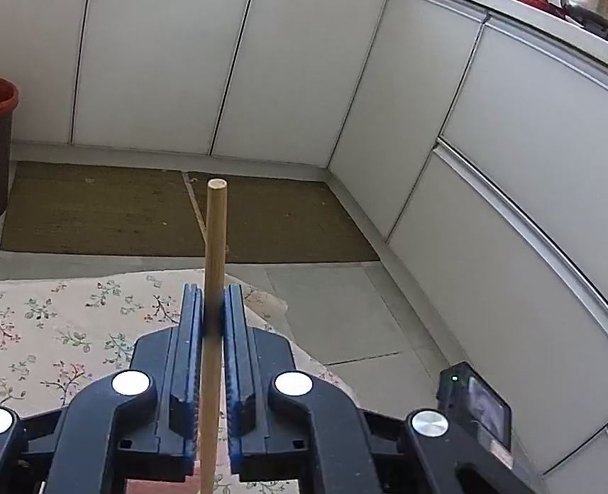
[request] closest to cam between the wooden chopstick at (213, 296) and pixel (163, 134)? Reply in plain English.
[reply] The wooden chopstick at (213, 296) sits closer.
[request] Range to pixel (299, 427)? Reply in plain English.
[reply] About 77 millimetres from the camera.
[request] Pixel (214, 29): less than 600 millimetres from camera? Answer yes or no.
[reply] no
